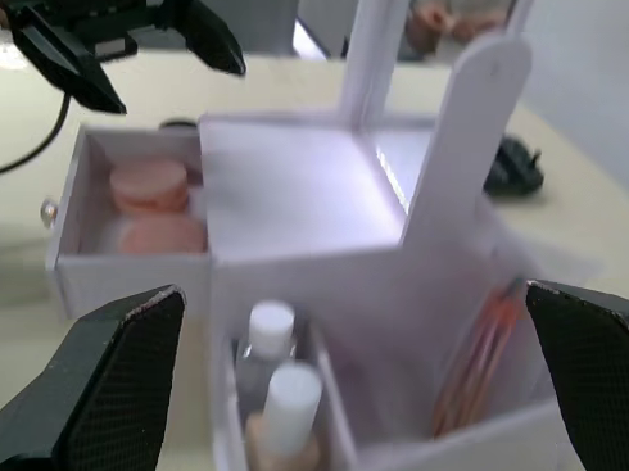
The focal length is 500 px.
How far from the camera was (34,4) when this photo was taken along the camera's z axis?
0.25 meters

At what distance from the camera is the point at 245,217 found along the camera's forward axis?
304mm

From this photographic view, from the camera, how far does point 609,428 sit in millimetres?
75

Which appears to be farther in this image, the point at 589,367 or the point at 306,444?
the point at 306,444

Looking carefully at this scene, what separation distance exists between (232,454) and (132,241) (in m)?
0.15

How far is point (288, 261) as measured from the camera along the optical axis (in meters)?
0.28

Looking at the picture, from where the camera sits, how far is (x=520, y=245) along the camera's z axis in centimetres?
30.6

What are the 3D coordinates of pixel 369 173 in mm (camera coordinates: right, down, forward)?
(39, -44, 362)

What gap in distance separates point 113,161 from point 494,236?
0.908ft

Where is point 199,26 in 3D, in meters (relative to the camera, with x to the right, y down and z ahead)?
(-0.065, -0.117, 0.285)

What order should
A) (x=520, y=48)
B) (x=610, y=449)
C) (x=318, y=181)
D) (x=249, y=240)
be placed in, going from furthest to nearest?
(x=318, y=181)
(x=249, y=240)
(x=520, y=48)
(x=610, y=449)

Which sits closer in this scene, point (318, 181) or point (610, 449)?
point (610, 449)

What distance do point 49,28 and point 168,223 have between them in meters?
0.14

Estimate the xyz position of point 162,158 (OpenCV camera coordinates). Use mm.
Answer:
(-117, -59, 386)

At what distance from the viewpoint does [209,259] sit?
0.919 ft

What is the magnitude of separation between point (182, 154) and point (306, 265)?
0.16 meters

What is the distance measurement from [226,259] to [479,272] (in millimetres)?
162

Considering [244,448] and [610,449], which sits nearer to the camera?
[610,449]

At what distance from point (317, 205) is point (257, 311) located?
9.2 centimetres

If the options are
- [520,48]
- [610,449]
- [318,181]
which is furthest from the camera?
[318,181]

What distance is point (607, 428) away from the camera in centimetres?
7.5

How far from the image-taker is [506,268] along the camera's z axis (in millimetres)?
313

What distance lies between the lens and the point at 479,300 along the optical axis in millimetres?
330
